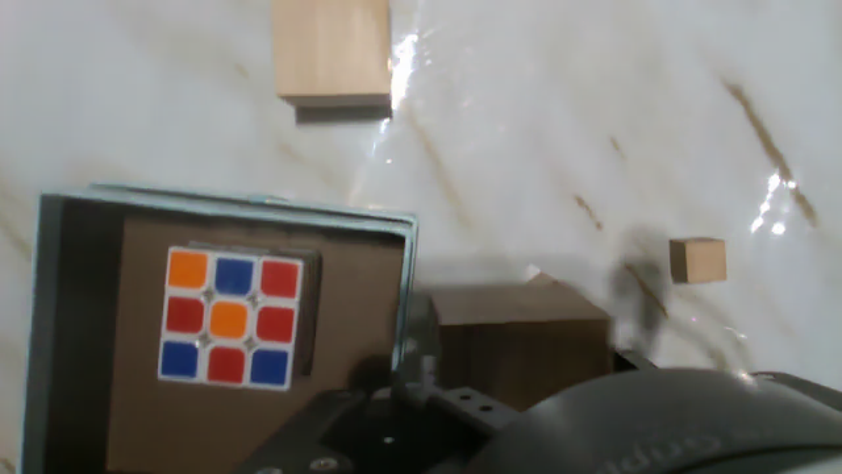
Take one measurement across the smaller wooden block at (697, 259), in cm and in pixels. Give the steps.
Physical size: about 2.2 cm
Opposite edges: (697, 238), (697, 282)
Apparent size = 282 - 238 = 44 px
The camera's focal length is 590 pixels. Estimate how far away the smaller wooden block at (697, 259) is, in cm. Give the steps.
Distance from the camera = focal length * physical size / apparent size = 590 * 2.2 / 44 = 29.5 cm
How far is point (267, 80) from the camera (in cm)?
30.0
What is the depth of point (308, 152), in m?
0.304
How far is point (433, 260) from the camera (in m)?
0.311
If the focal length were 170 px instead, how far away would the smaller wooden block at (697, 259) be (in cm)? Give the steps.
Distance from the camera = focal length * physical size / apparent size = 170 * 2.2 / 44 = 8.5 cm
